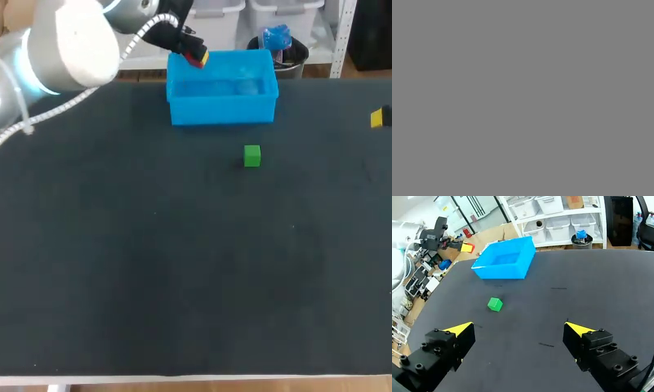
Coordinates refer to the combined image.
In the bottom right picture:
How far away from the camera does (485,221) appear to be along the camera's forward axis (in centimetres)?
337.5

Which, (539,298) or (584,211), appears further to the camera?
(584,211)

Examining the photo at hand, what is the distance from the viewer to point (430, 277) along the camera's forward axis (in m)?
2.455

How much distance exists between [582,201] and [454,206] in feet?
13.776

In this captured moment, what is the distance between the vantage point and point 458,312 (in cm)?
44.3

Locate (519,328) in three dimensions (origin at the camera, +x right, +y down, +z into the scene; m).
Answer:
(-0.008, 0.090, 0.312)

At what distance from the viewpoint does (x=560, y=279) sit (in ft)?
1.166

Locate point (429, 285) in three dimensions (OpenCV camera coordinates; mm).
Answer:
(-2208, -150, 2297)

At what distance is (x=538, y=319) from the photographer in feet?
1.007

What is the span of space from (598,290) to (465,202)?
4.379 meters

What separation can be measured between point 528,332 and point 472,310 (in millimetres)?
235

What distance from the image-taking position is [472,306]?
1.419ft

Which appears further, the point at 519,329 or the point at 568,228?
the point at 568,228

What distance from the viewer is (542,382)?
0.209m

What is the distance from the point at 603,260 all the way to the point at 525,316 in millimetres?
298

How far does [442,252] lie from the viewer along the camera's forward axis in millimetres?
2918

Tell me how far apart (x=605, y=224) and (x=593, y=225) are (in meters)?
0.155

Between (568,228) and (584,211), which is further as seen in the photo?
(568,228)

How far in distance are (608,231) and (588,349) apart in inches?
72.34

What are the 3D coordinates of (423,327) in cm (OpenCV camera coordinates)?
(-53.6, 19.6, 49.1)

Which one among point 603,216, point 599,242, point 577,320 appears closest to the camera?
point 577,320

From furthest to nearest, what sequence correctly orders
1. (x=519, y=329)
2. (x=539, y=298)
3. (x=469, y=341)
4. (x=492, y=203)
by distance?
(x=492, y=203), (x=539, y=298), (x=519, y=329), (x=469, y=341)

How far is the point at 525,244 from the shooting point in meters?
0.406
